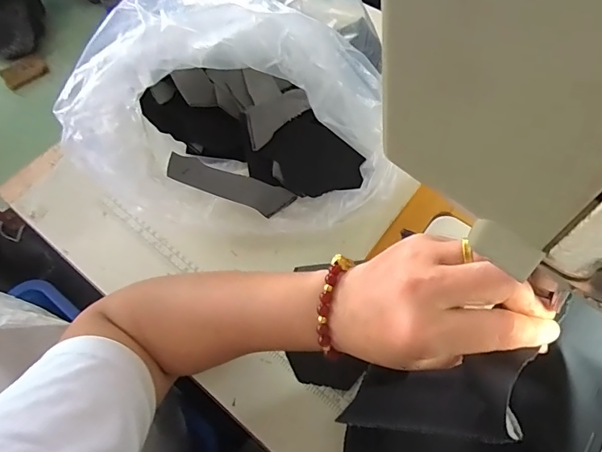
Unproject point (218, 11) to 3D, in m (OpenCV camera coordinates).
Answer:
(-0.068, -0.180, 0.372)

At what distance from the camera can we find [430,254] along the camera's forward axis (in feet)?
0.749

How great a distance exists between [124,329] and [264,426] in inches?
6.07

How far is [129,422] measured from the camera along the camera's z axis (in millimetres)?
296

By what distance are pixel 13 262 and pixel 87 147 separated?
48.2 cm

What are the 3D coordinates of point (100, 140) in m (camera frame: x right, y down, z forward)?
(-0.200, -0.085, 0.453)

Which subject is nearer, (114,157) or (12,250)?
(114,157)

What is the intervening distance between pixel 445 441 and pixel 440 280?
0.197m

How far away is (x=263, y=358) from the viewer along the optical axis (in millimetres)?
423

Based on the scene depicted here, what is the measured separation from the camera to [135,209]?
47.7cm

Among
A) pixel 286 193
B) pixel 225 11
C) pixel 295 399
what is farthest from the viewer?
pixel 286 193

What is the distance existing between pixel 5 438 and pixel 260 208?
0.278 metres

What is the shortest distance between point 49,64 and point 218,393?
61.5 centimetres

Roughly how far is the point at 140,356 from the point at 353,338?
7.38 inches

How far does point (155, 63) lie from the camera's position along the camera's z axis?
0.425m

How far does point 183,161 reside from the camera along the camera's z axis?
476mm

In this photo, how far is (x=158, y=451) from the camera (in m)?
0.482

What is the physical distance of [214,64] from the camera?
0.400m

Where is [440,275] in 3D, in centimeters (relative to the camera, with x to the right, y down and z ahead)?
(7.1, 2.5, 21.8)

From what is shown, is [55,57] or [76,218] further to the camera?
[55,57]

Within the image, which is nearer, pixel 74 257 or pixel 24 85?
pixel 74 257

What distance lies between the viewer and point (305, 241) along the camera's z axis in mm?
473

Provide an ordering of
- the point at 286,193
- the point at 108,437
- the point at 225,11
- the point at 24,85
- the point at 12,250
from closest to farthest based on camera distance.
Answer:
1. the point at 108,437
2. the point at 225,11
3. the point at 286,193
4. the point at 24,85
5. the point at 12,250
